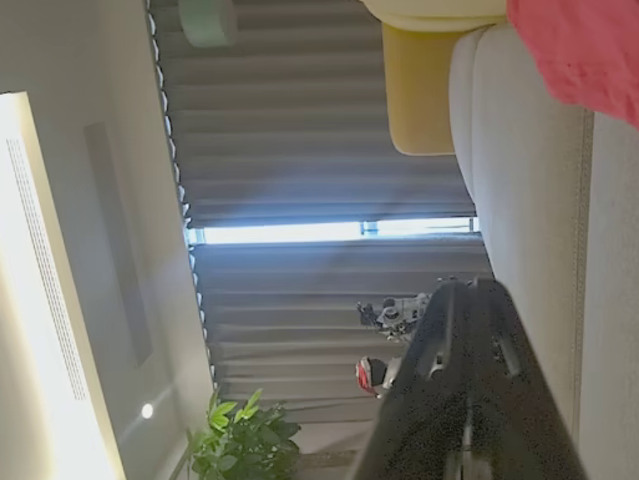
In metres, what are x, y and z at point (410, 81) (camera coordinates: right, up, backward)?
(0.428, 0.752, -2.905)

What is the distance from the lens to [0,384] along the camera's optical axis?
3.280m

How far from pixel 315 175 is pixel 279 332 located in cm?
115.1

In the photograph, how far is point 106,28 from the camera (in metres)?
3.962

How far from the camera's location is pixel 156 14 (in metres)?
3.939

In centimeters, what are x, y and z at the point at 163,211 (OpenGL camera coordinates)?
(-95.8, 18.1, -424.2)

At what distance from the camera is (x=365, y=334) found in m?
4.321

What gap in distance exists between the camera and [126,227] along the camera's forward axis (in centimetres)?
423.9

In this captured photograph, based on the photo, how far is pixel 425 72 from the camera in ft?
9.404

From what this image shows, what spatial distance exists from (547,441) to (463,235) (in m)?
4.025

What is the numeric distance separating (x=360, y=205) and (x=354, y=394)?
1399 mm

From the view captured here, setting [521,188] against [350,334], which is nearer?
[521,188]

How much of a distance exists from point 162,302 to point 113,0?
1885 millimetres

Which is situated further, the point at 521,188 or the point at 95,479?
the point at 95,479

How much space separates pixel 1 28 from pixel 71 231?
1.043 m

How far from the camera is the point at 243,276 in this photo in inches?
171.10

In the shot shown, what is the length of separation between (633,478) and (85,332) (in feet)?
12.035

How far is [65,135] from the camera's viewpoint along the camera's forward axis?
3.624 m

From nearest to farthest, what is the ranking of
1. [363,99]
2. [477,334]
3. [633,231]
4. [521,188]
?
[477,334] < [633,231] < [521,188] < [363,99]

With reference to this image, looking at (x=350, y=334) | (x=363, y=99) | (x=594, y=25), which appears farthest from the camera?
(x=350, y=334)

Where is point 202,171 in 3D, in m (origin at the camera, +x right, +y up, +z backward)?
(-0.713, 0.434, -4.174)

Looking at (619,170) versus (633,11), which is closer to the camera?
(633,11)

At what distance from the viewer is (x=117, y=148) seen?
4.152 metres
